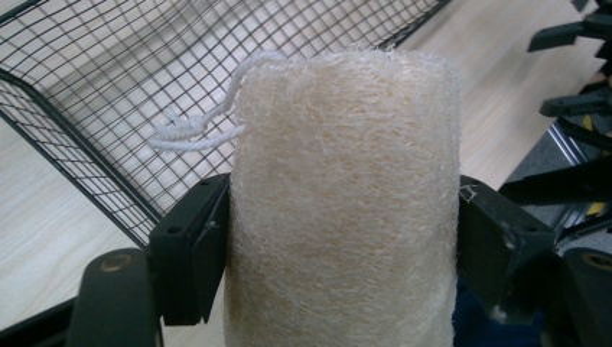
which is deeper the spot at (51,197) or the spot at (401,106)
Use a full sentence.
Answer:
Of the spot at (51,197) and the spot at (401,106), the more distant from the viewpoint is the spot at (51,197).
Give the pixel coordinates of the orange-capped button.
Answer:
This image doesn't seem to have an orange-capped button in it.
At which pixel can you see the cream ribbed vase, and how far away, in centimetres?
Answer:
I can't see the cream ribbed vase here.
